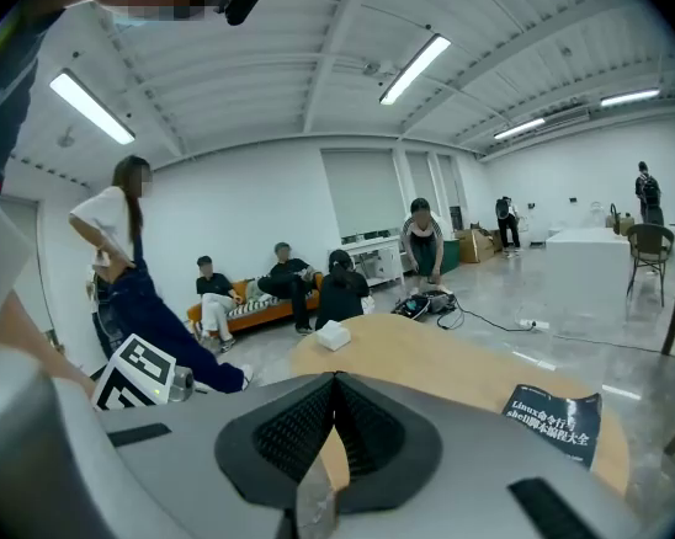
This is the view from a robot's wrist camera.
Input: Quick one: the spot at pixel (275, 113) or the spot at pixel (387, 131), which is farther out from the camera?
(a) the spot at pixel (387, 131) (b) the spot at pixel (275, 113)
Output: a
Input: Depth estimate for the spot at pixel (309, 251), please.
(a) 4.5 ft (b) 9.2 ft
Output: b
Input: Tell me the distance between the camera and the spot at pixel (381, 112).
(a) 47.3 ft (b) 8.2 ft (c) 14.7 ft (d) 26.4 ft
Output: b
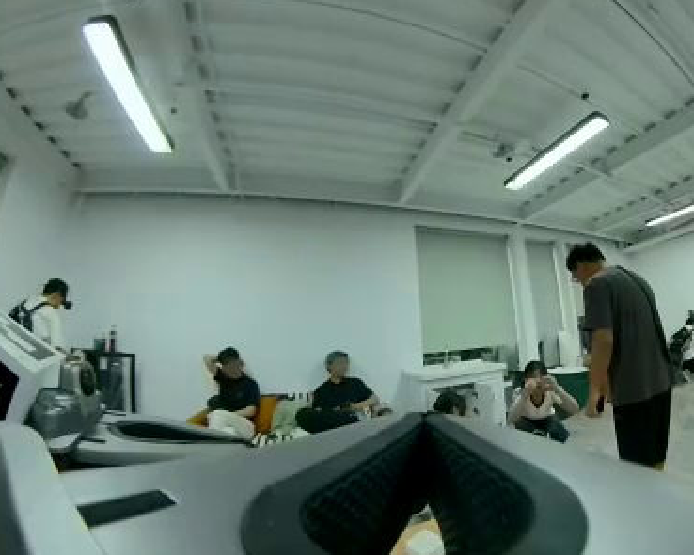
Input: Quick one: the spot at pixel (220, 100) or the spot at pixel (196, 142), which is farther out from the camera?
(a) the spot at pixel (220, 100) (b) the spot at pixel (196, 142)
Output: b
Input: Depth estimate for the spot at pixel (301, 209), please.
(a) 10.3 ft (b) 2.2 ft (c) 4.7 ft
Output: a
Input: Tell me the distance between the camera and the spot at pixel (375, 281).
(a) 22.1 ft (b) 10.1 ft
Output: b
